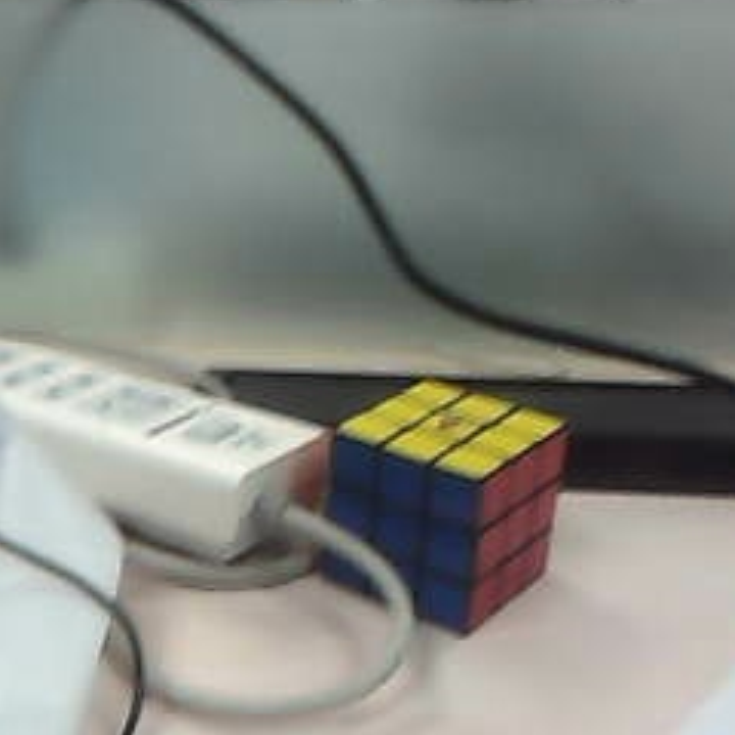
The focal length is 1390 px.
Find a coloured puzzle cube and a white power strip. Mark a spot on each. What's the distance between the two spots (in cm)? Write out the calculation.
Coloured puzzle cube: at (442, 473), depth ≈ 43.5 cm
White power strip: at (185, 467), depth ≈ 46.7 cm
Offset in the image plane ≈ 8.0 cm
Depth offset = 46.7 − 43.5 = 3.2 cm
Straight-line distance = √(offset in the image plane² + depth offset²) = √(8.0² + 3.2²) = 8.6 cm
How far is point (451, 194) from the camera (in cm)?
65.3
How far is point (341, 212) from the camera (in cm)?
66.1
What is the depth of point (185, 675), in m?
0.429
